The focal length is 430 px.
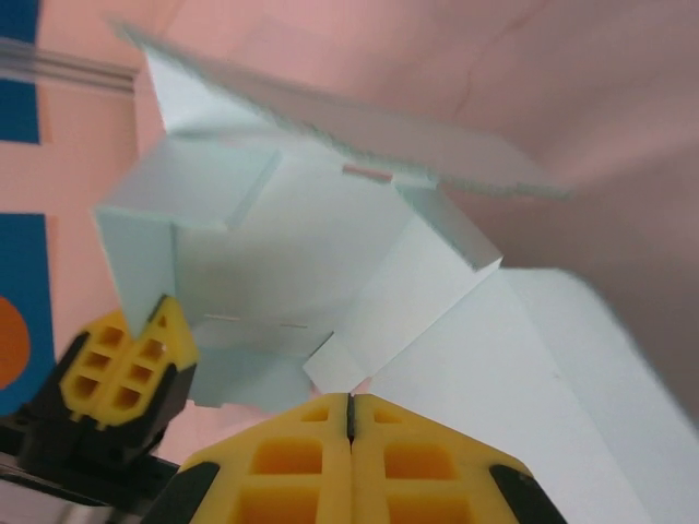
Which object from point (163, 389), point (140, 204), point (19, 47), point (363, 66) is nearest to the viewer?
point (140, 204)

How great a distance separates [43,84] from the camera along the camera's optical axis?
0.68 meters

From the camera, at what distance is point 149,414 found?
7.57 inches

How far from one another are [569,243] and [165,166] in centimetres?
15.7

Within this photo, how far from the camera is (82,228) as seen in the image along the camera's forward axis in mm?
696

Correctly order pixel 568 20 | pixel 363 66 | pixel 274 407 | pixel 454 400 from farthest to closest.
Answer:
1. pixel 274 407
2. pixel 363 66
3. pixel 454 400
4. pixel 568 20

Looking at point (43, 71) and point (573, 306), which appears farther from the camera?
point (43, 71)

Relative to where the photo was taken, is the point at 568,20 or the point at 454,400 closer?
the point at 568,20

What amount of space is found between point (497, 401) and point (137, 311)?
17.2cm

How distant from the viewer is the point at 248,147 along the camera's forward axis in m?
0.15

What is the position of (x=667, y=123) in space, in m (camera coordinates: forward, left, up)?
(0.147, -0.111, 0.048)

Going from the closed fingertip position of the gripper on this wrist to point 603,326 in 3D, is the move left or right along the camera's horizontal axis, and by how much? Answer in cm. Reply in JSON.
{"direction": "right", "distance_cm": 9.7}

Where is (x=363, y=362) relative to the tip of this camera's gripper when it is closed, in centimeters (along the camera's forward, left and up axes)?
(16.8, -0.8, -2.8)

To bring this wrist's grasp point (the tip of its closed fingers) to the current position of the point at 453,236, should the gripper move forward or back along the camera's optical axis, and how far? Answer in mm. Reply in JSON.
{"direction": "forward", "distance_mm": 67}

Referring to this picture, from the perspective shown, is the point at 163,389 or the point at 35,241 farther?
the point at 35,241

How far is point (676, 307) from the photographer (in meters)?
0.15

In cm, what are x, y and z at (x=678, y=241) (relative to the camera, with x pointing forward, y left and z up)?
(14.6, -11.4, 0.7)

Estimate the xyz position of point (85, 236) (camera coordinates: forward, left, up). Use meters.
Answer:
(0.698, 0.429, 0.042)

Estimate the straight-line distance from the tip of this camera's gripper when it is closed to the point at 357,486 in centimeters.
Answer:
3.7

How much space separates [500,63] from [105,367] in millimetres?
231

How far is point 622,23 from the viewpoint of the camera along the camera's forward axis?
156mm

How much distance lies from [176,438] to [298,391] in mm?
413

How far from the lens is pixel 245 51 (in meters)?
0.39

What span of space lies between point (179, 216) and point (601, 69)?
0.16 m

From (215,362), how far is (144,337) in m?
0.08

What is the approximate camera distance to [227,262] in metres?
0.21

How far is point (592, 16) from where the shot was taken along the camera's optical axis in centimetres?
16.4
